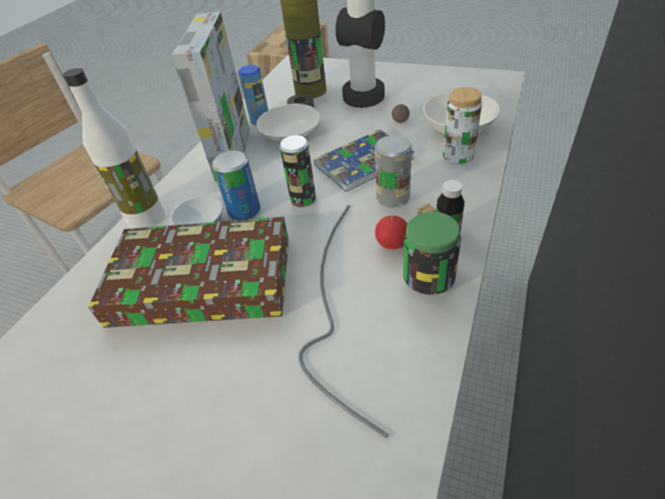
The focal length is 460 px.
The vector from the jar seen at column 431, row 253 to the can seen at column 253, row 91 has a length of 66 cm.
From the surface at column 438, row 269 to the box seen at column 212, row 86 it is 53 cm.
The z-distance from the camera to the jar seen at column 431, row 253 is 65 cm.
